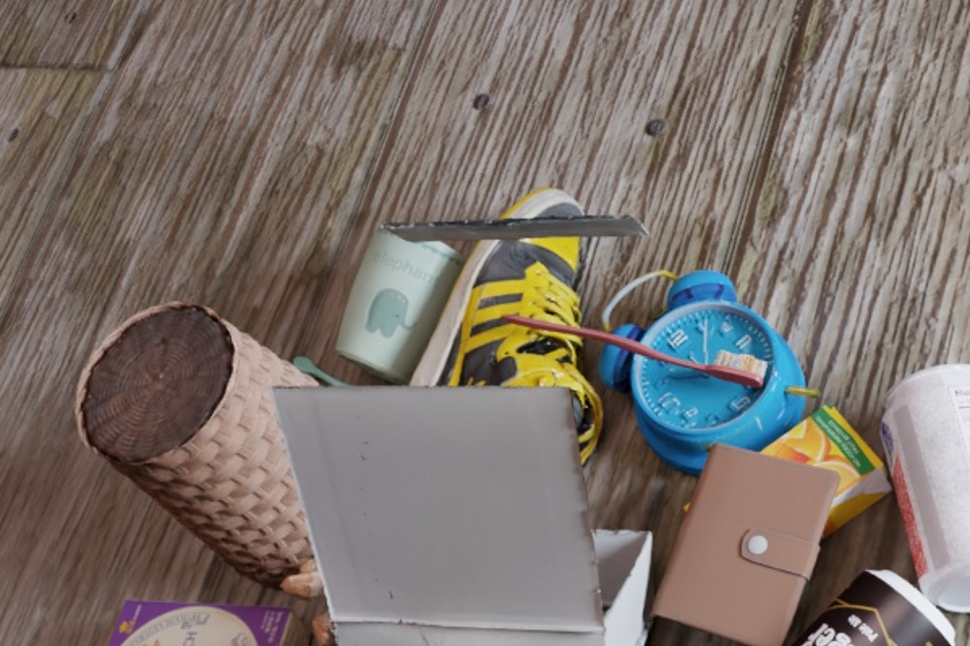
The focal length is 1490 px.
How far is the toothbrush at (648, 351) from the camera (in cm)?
98.3
